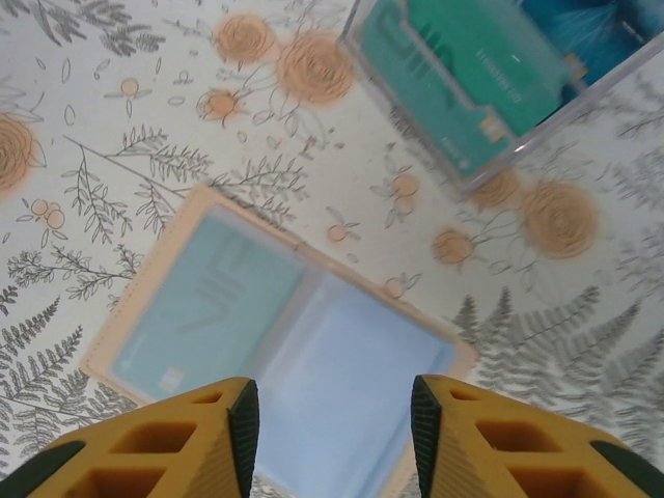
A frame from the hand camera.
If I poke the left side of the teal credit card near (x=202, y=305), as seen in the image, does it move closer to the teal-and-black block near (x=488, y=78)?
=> Yes
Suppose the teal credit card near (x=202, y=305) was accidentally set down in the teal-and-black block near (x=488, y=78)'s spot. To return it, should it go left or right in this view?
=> Left
